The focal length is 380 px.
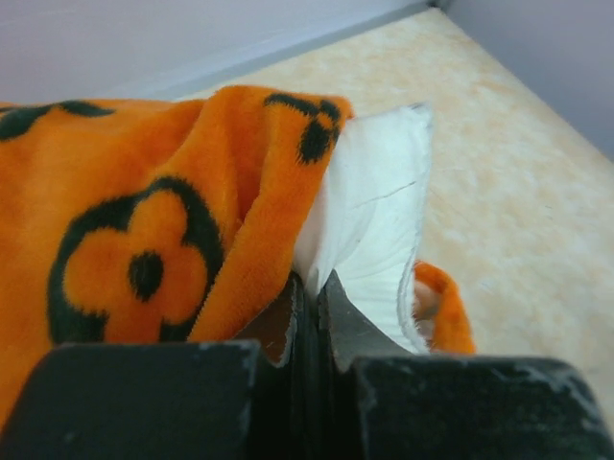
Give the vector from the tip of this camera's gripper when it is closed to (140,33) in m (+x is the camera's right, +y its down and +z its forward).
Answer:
(-0.167, -0.211, 0.211)

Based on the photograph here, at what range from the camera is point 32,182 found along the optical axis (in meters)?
0.145

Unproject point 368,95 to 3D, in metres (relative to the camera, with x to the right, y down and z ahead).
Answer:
(0.071, -0.169, 0.466)

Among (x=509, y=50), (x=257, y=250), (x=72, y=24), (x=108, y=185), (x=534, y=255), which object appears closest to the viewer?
(x=257, y=250)

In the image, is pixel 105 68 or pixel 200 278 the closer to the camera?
pixel 200 278

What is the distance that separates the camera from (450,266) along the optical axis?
0.373 meters

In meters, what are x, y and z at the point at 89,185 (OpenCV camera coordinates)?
(-0.084, -0.017, 0.140)

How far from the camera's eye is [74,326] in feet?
0.400

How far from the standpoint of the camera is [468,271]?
374 millimetres

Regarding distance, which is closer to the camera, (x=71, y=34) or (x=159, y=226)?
(x=159, y=226)

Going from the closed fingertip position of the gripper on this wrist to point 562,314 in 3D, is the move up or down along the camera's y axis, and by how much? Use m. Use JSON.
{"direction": "down", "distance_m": 0.066}

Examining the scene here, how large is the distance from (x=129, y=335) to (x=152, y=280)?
0.019m

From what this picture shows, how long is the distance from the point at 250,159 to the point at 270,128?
0.013 metres

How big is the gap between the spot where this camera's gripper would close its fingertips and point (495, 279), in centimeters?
29.4

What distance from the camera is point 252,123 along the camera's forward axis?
0.142 metres

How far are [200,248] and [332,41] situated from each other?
461 mm

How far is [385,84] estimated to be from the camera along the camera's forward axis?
1.581 feet

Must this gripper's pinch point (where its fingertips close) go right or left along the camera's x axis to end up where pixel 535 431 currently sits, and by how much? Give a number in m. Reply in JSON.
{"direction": "right", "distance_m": 0.017}

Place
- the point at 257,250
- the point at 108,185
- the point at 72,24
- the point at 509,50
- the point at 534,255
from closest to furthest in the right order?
the point at 257,250
the point at 108,185
the point at 72,24
the point at 534,255
the point at 509,50

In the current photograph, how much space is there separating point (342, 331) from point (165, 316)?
0.226 feet

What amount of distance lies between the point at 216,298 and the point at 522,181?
447mm

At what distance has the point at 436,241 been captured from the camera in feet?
1.260

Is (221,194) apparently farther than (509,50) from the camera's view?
No

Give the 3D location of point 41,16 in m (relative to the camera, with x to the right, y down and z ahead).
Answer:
(-0.218, -0.173, 0.299)

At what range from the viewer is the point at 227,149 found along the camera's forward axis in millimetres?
140

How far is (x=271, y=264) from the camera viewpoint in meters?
0.115

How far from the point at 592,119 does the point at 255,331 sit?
64.4 centimetres
